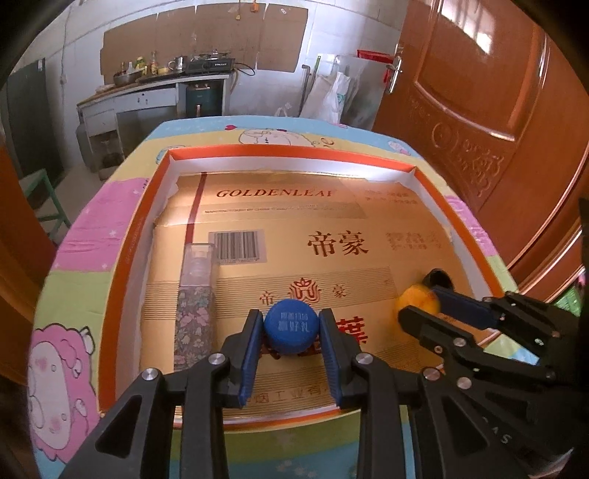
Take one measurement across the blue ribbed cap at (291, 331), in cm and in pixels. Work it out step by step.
Physical size ≈ 3.0 cm
Edges: (291, 298), (292, 355)
Size in pixels = √((292 - 291)² + (355 - 298)²) = 57 px
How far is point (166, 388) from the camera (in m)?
0.061
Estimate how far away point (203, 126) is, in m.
0.314
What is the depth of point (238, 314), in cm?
12.9
